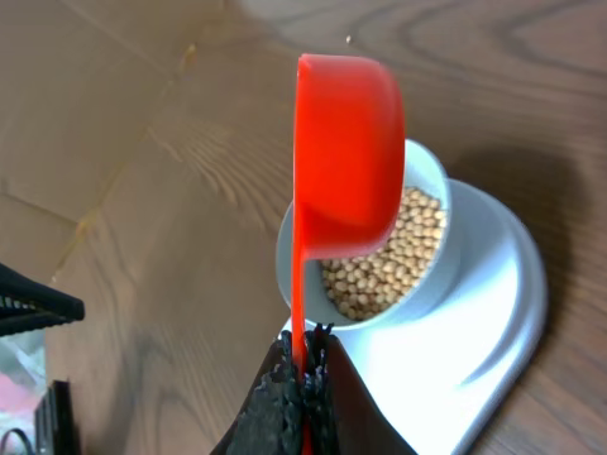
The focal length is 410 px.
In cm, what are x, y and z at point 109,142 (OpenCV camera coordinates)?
(-41.8, -18.4, 87.0)

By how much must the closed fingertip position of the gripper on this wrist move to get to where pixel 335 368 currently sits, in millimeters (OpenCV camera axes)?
(8, -8, -19)

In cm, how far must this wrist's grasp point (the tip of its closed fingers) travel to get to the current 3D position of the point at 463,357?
15.0

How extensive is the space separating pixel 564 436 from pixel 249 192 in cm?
37.5

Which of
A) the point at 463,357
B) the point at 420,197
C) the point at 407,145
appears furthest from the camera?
the point at 420,197

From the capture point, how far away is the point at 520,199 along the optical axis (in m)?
0.27

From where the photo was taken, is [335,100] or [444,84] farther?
[444,84]

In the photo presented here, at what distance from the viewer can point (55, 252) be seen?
0.90m

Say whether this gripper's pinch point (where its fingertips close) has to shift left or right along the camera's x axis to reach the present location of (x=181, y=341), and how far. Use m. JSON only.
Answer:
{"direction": "left", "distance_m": 0.136}

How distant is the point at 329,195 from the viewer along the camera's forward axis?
97 mm

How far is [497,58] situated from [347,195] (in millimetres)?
295

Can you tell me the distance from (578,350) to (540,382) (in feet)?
0.08

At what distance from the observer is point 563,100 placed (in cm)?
27.3

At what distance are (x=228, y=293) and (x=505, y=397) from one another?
287 mm

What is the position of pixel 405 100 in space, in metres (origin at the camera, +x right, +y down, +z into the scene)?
(0.093, -0.116, 0.375)

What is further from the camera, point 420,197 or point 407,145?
point 420,197

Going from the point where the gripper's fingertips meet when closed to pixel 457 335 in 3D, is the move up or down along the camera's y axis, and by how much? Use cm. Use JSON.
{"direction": "down", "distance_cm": 2.3}

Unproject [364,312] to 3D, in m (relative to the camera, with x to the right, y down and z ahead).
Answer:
(0.038, 0.052, 0.254)

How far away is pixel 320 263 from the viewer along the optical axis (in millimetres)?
288

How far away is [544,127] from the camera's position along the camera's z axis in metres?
0.27

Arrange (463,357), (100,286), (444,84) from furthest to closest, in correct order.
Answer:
(100,286) → (444,84) → (463,357)

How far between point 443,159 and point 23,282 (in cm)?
29.8

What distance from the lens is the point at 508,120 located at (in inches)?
11.59

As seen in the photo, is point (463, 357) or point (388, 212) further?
point (463, 357)

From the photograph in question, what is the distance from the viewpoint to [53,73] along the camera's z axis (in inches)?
30.55

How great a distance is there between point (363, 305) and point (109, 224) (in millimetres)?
683

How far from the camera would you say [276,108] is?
0.53 meters
